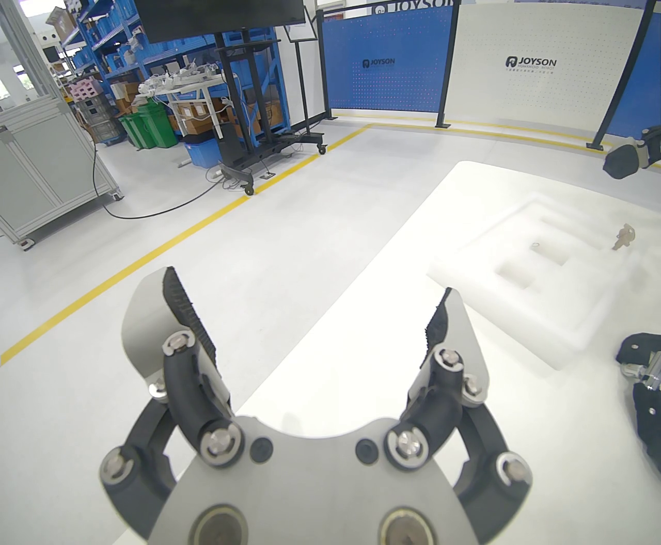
What's the distance to the surface at (144, 72) from the camera position?
Answer:
2.71 metres
Please tell me the depth of the surface at (324, 82) as seen from the camera.
Answer:
3.15 metres
For the surface at (171, 339) and the surface at (356, 199), whose distance to the camera is larger?
Answer:
the surface at (356, 199)
Depth to the surface at (500, 281), please.
Answer:
0.32 metres
How far apart are the surface at (98, 71) and the surface at (144, 72) in real space, point to point?
Answer:
1.30 metres
